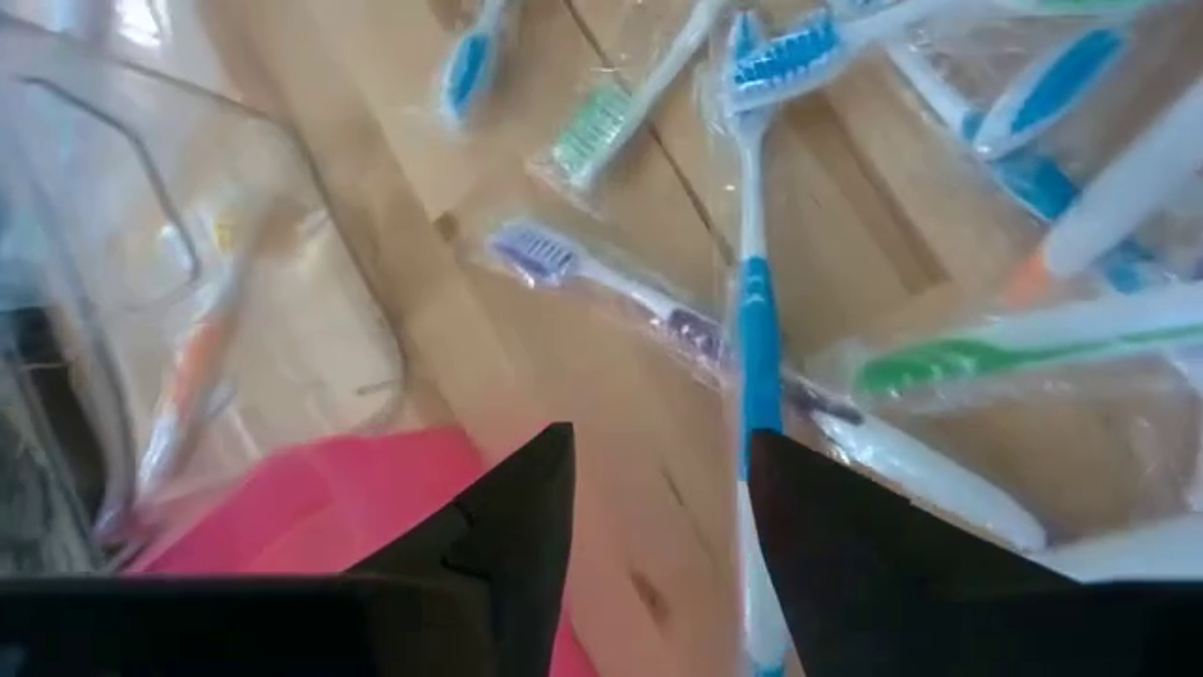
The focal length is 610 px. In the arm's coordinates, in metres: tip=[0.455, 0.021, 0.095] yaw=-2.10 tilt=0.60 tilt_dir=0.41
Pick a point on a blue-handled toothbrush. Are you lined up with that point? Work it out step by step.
Blue-handled toothbrush: pixel (754, 322)
Where the gripper would land if it went straight down: (757, 412)
Gap right in the picture ≈ -0.001 m
Gap up in the picture ≈ 0.024 m
Picture right, in the arm's axes = (cos(yaw), sin(yaw)) = (cos(-2.10), sin(-2.10)) = (-0.505, -0.863)
Picture up, in the arm's axes = (-sin(yaw), cos(yaw)) = (0.863, -0.505)
Move = gap right × picture right + gap up × picture up = -0.001 × (-0.505, -0.863) + 0.024 × (0.863, -0.505) = (0.021, -0.011) m
Target = tip + move = (0.455, 0.021) + (0.021, -0.011) = (0.476, 0.010) m
Distance to move = √(0.021² + (-0.011)²) = 0.024 m
Lined up (within 0.02 m)? 0.024 ≥ 0.02, so no
